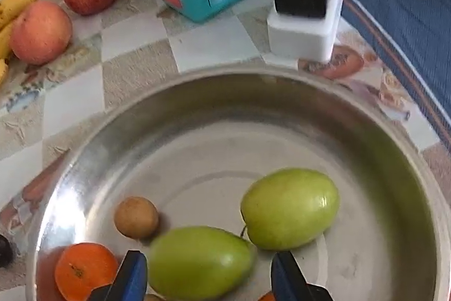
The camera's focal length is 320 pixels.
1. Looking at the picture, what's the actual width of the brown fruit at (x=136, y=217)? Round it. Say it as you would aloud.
Three centimetres
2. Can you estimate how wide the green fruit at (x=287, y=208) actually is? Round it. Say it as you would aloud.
Five centimetres
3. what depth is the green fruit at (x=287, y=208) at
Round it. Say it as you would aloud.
Fifteen centimetres
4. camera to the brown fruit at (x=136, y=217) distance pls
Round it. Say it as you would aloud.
Eighteen centimetres
